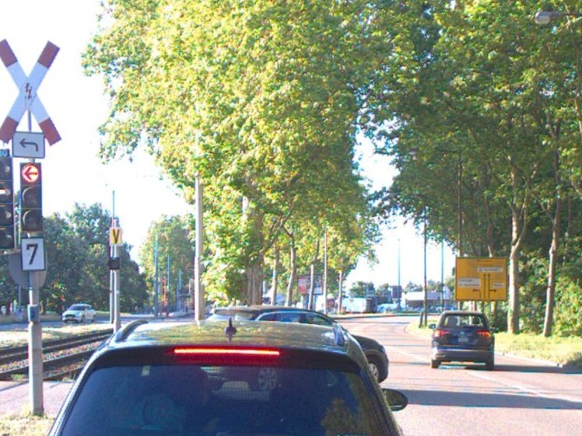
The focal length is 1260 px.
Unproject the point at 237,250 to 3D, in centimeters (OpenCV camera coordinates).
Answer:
(-173, 102, 4080)

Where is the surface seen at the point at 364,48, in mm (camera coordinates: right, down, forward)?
(2350, -5130, 40513)

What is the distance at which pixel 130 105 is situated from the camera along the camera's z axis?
53.5m

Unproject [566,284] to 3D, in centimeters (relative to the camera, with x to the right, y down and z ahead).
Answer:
(1658, 380, 7563)

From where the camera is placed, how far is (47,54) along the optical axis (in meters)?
15.7

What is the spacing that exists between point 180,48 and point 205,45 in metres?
0.82

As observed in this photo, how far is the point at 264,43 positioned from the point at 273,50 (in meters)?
1.31

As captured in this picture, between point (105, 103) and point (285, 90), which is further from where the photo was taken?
point (105, 103)

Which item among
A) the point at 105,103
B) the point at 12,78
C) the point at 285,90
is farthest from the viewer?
the point at 105,103

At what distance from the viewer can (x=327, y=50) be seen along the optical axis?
3629 centimetres

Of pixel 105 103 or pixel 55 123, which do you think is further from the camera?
pixel 105 103

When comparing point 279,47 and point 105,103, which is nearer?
point 279,47

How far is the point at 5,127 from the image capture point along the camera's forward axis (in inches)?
604

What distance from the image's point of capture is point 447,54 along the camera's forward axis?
52.1m

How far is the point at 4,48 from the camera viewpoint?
1548 centimetres

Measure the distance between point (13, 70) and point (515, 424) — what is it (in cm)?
811

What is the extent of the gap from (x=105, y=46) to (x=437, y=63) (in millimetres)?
15336

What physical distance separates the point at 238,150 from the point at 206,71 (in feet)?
18.6

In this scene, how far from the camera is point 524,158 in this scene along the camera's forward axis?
209 ft

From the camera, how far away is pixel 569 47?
50.7 meters

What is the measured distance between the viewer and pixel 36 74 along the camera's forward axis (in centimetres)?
1559

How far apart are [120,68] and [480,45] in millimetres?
21022

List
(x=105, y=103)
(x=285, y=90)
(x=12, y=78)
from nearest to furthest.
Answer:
(x=12, y=78) → (x=285, y=90) → (x=105, y=103)
